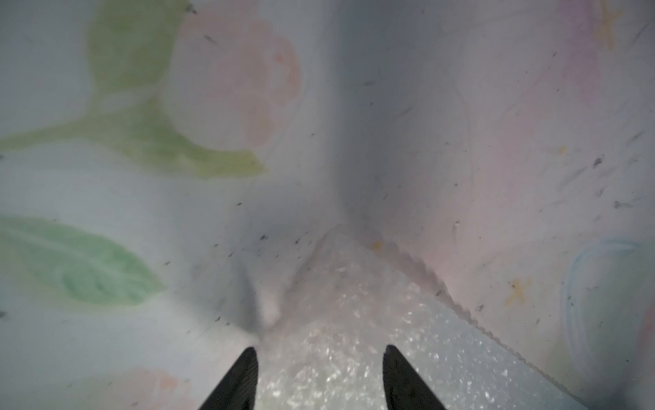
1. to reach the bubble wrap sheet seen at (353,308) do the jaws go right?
Yep
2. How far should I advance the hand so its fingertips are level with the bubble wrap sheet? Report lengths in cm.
2.0 cm
